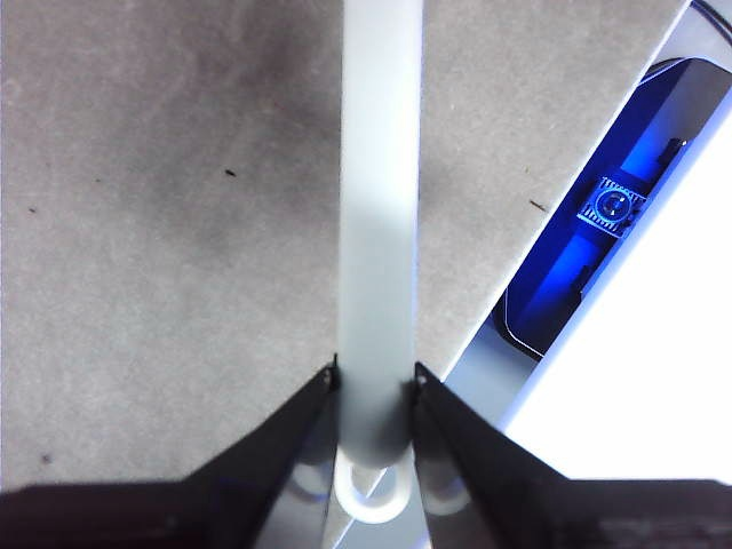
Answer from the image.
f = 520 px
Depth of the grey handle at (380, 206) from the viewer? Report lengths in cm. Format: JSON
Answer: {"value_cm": 11.1}
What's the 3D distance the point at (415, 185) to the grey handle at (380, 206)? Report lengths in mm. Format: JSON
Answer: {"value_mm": 9}
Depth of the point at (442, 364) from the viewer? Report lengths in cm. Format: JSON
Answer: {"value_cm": 26.9}
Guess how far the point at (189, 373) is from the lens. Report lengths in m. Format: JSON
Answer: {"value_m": 0.294}
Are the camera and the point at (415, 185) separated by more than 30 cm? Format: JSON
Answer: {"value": false}
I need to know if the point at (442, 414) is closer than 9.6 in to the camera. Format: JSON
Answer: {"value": true}
